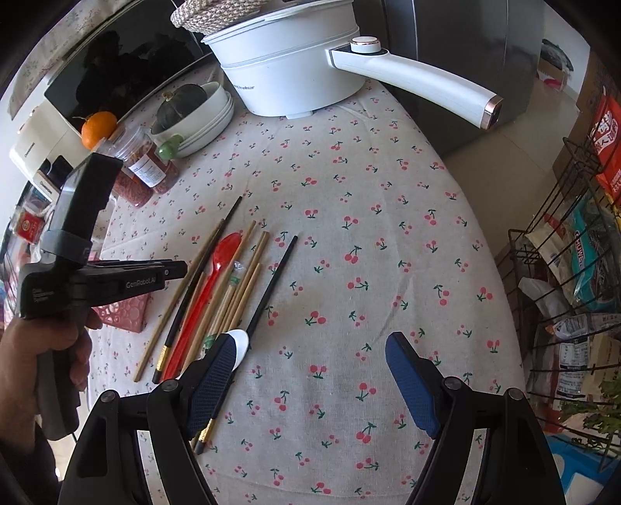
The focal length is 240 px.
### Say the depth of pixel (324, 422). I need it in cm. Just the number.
17

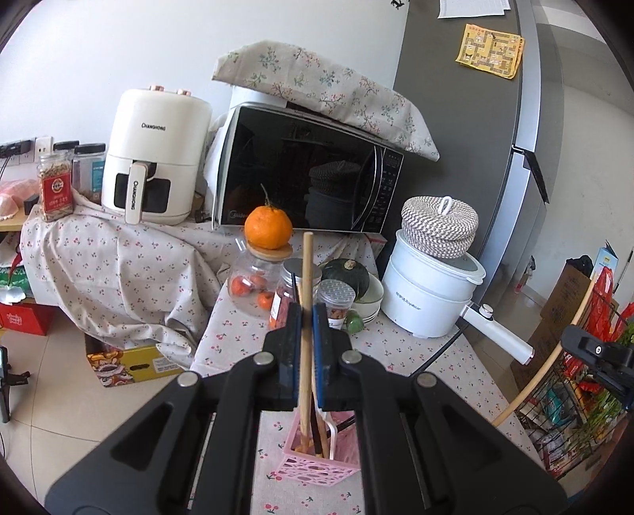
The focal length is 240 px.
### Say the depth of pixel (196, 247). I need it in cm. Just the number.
49

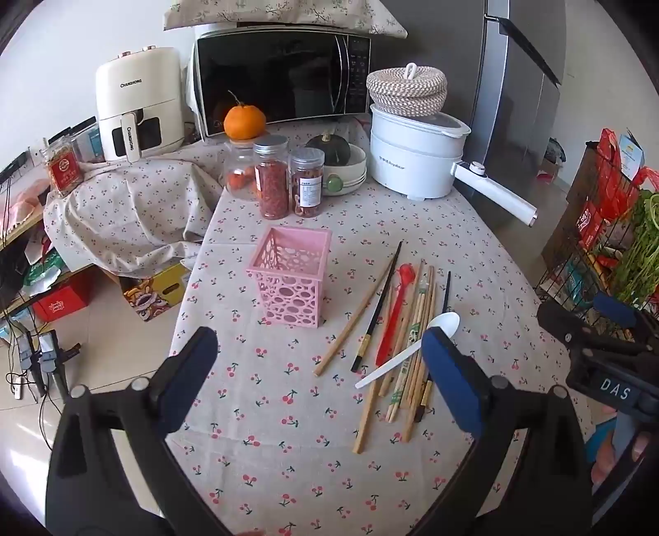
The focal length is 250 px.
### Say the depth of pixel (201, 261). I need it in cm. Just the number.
38

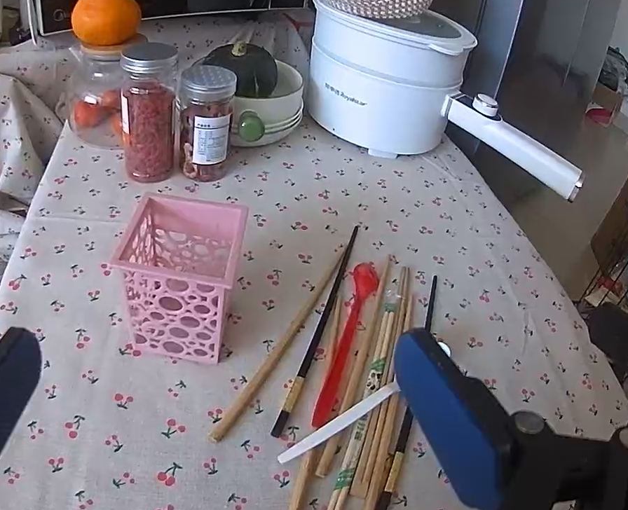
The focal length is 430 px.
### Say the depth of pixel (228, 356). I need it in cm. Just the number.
32

